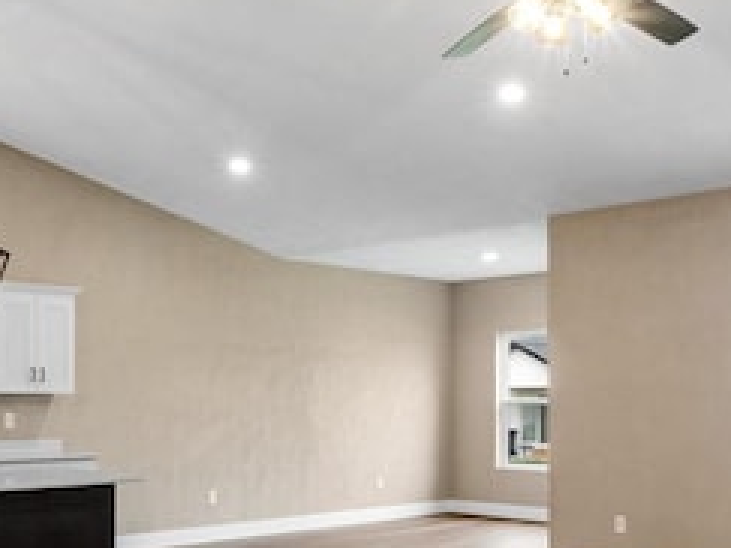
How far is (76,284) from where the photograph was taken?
8.09m

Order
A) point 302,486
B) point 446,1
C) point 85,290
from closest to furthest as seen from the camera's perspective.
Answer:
point 446,1, point 85,290, point 302,486

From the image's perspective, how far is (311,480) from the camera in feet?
32.5

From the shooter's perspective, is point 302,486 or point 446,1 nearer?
point 446,1

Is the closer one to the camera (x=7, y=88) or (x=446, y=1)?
(x=446, y=1)

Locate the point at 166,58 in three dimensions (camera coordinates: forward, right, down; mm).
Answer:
(5949, -1182, -1244)

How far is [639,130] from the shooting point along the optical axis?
608cm

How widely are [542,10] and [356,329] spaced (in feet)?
25.4

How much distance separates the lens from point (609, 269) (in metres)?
7.46

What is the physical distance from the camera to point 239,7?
522 centimetres

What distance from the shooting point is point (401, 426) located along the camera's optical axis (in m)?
11.0

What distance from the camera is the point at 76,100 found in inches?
264

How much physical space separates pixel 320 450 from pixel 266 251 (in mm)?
2132

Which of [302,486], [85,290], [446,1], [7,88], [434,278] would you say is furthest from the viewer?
[434,278]

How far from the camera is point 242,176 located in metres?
7.73

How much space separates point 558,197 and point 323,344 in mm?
3659

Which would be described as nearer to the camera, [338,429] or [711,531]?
[711,531]

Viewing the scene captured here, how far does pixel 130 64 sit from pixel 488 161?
2413 millimetres

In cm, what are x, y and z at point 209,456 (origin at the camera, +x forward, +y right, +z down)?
(896, -147, 171)

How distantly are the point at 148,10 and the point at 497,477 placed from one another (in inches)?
290

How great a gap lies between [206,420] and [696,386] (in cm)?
437

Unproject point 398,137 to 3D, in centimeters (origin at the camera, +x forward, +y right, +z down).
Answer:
(658, 20, -87)

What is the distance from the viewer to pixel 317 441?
10022mm
